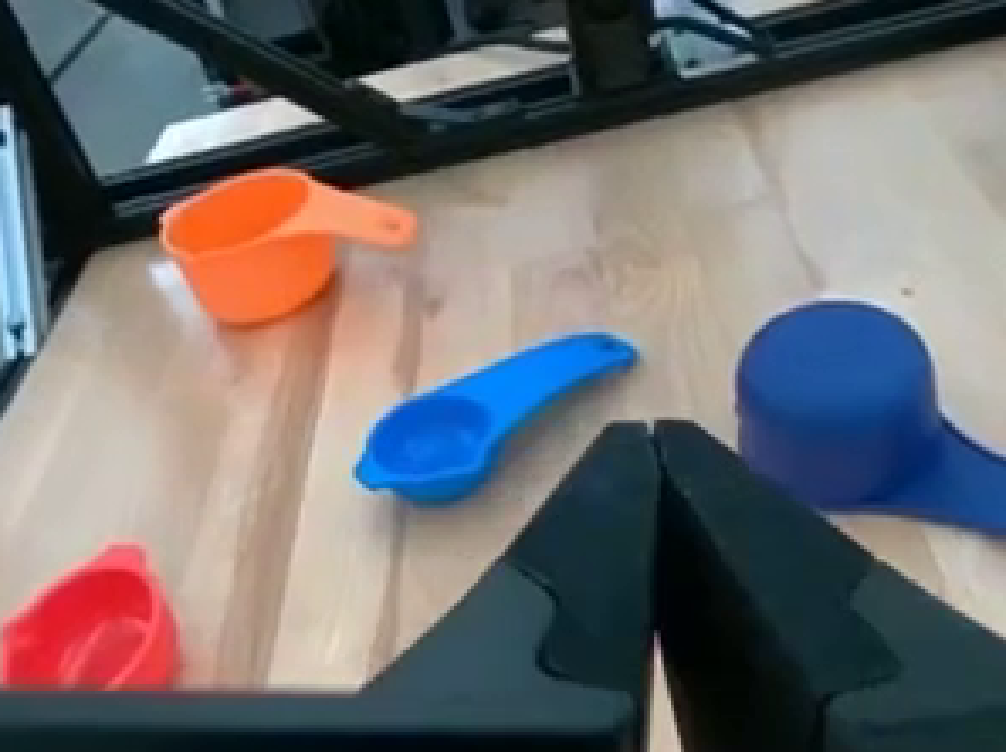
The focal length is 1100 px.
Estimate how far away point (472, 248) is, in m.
0.577
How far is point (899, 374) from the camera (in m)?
0.366
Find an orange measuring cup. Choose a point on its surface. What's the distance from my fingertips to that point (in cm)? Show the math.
Where the fingertips would meet: pixel (644, 467), depth ≈ 10.9 cm
Orange measuring cup: pixel (248, 235), depth ≈ 58.3 cm
Ahead = object depth − fingertip depth = 58.3 − 10.9 = 47.4 cm
Right of the fingertips ≈ -16.4 cm
Down from the fingertips ≈ -4.2 cm
Distance = √(ahead² + right² + down²) = √(47.4² + (-16.4)² + (-4.2)²) = 50.3 cm
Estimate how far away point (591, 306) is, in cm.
51.2
